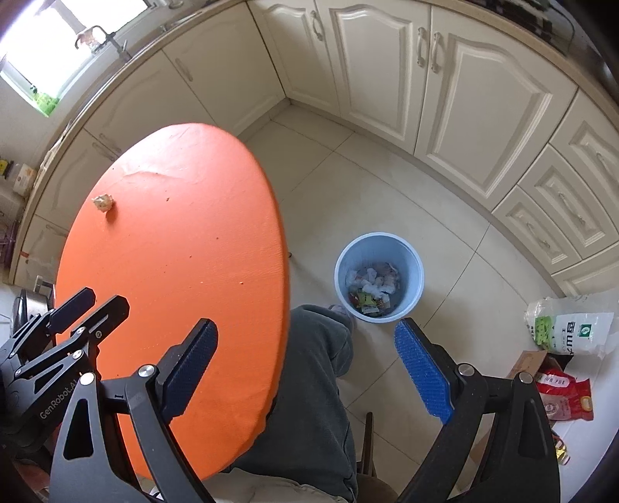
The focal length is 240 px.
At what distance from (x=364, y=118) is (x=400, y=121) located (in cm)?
19.4

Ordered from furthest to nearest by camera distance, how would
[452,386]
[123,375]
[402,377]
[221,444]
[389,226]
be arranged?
[389,226] > [402,377] > [123,375] > [221,444] > [452,386]

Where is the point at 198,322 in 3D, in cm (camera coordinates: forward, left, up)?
(10.4, 5.1, -3.3)

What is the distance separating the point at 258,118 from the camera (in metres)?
1.139

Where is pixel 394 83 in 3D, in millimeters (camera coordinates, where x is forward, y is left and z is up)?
(604, -301, 570)

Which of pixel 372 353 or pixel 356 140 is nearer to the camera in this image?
pixel 372 353

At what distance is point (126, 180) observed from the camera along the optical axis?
304 mm

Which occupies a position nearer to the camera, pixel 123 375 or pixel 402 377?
pixel 123 375

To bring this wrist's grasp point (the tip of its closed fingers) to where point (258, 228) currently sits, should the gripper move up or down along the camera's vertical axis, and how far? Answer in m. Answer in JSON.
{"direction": "up", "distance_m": 0.060}

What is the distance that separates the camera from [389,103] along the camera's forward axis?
0.707m

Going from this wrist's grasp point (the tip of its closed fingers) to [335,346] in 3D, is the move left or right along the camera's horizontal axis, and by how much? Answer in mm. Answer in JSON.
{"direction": "right", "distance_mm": 54}

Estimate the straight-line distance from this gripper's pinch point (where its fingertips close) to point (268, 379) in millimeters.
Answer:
77

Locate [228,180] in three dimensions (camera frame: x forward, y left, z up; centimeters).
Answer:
(23.4, 8.0, 7.8)

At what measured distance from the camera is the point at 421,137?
72.8 centimetres

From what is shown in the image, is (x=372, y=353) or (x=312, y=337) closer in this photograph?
(x=312, y=337)

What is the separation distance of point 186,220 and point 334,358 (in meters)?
0.333

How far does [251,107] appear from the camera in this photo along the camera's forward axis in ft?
3.440

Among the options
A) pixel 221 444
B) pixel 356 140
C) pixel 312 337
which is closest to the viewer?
pixel 221 444

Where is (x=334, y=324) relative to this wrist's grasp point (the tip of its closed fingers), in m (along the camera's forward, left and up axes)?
(0.309, -0.055, -0.096)

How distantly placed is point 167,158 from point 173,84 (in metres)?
0.754

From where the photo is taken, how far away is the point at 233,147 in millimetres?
249

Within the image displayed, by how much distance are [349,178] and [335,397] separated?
862mm

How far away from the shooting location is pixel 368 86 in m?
0.701

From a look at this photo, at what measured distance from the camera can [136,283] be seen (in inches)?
9.01

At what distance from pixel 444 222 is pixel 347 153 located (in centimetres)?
52.9

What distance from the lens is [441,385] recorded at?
65 millimetres

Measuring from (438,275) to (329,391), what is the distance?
65.5cm
